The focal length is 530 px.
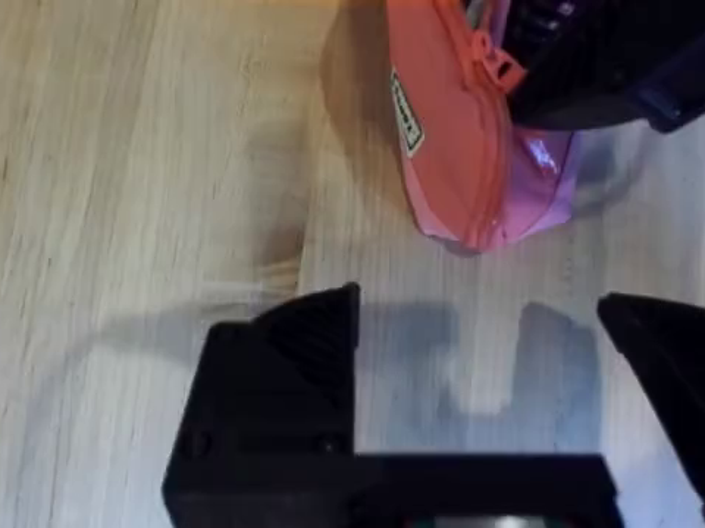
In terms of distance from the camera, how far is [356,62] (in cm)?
28.7

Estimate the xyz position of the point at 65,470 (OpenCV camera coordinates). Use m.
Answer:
(-0.129, 0.093, 0.242)

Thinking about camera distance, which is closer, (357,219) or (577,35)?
(577,35)

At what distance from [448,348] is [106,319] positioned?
16.5 cm

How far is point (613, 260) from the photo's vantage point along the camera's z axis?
282 millimetres

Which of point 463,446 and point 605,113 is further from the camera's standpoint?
point 463,446

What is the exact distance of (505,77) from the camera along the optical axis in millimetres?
204

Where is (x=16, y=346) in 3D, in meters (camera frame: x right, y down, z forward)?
(-0.155, 0.038, 0.249)

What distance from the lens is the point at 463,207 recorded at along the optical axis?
0.234 m

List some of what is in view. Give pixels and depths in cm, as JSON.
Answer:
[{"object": "light wooden table", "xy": [72, 191], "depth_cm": 26.3}, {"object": "pink-red bag", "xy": [461, 147], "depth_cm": 21.6}]

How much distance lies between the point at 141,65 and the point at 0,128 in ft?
0.243

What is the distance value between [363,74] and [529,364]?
0.573 feet

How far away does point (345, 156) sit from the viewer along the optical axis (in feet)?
0.912

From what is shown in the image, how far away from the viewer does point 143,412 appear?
0.817ft

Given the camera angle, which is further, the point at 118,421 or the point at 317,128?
the point at 317,128

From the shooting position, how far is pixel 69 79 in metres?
0.272

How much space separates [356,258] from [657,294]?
16.1cm

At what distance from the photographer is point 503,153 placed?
0.715ft
